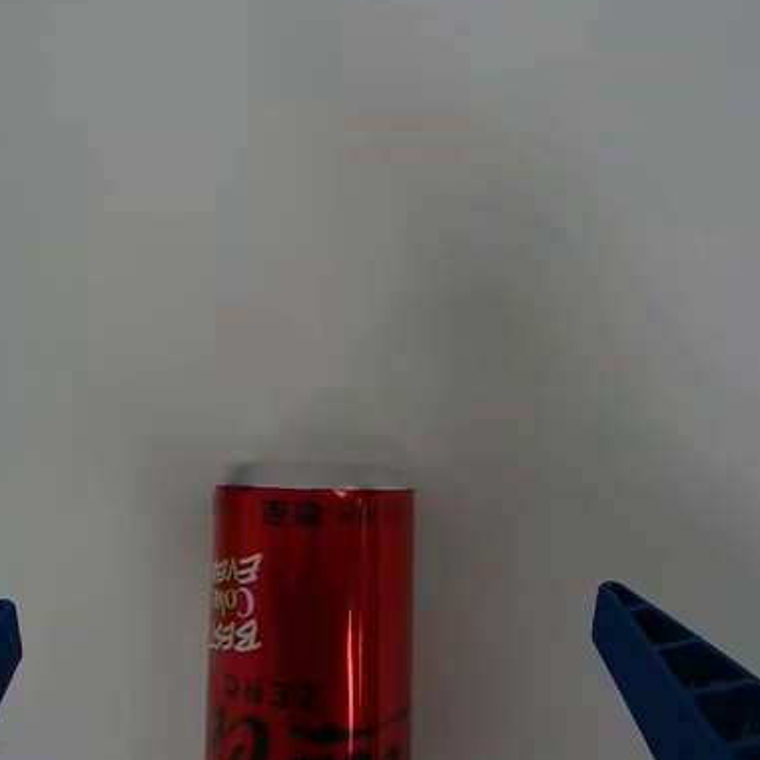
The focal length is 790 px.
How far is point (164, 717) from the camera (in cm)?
24.7
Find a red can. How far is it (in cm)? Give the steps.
Location: (310, 651)
Edges: (208, 697), (409, 701)
Span in the image = √((409 - 208)² + (701 - 697)²) = 201 px
True span ≈ 4.9 cm
Depth = focal length · true span / span in the image = 790 · 4.9 / 201 = 19.3 cm
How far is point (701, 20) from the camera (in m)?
0.206
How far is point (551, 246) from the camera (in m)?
0.216
